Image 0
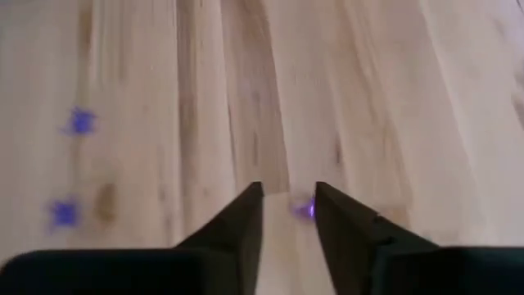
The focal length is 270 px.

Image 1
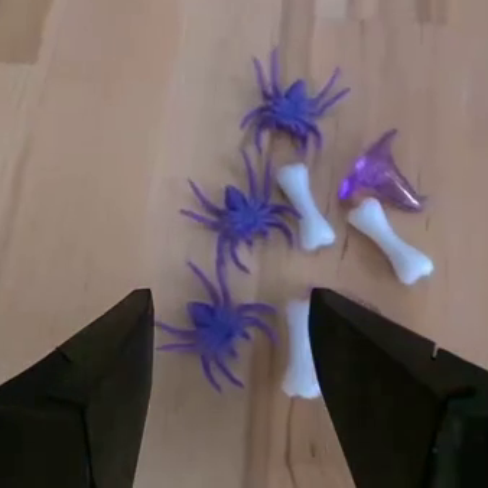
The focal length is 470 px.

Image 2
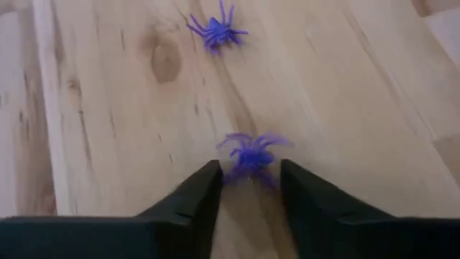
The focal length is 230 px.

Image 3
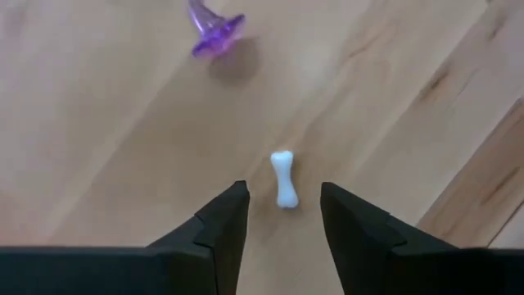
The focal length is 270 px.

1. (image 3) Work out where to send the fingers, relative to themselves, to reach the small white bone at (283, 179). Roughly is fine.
Reaching the small white bone at (283, 179) means the fingers travel 0.00 meters left, 0.00 meters up and 0.01 meters forward.
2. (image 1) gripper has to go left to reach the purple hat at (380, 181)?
no
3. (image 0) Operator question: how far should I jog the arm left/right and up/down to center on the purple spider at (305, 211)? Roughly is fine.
Aligning the claw with the purple spider at (305, 211) in the end effector's frame takes 0.02 meters right and 0.06 meters down.
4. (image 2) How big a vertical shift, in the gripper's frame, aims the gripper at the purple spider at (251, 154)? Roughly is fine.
Measured in the wrist cam image, the purple spider at (251, 154)'s vertical distance from the end effector's aim line is 0.01 meters up.
